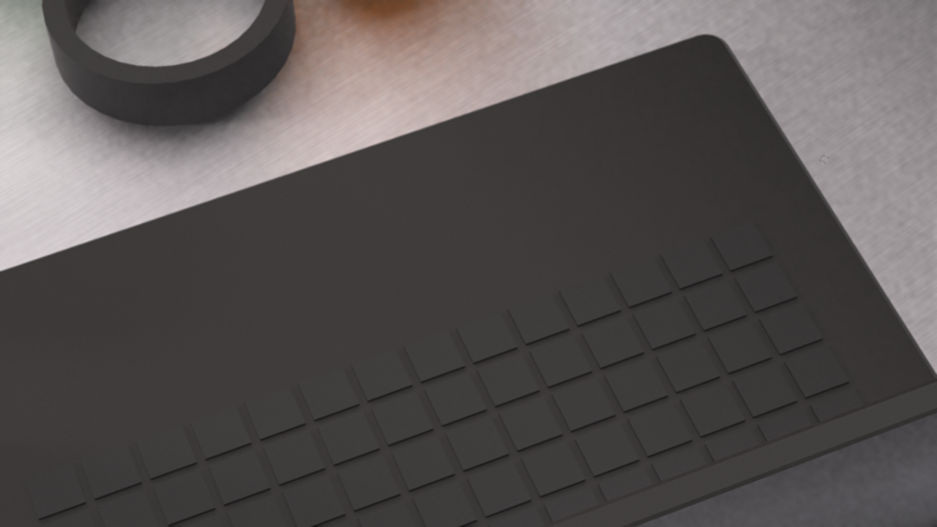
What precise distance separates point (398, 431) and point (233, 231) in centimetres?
10.4

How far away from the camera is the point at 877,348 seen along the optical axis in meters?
0.849

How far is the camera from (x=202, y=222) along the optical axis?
89.3 centimetres

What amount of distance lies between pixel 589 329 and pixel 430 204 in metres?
0.078

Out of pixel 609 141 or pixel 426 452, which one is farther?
pixel 609 141

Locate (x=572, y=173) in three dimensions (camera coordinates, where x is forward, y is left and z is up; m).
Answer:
(0.899, -0.037, 0.032)

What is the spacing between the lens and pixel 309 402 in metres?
0.844

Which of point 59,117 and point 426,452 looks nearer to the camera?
point 426,452

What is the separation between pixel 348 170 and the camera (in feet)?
2.966

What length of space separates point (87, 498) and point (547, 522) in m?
0.150

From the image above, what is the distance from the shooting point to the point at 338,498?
0.822 meters

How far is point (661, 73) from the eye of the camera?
0.925 meters

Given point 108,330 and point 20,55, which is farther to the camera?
point 20,55

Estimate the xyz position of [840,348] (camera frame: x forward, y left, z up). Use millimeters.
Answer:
(849, -124, -28)

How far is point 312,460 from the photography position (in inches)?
32.70

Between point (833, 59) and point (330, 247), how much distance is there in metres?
0.204

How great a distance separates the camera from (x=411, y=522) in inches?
32.08

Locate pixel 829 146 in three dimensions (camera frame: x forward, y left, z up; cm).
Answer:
(91.7, -13.0, 4.2)

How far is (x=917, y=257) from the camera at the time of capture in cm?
88.5

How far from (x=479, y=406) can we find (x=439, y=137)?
118 mm

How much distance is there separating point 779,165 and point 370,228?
146mm
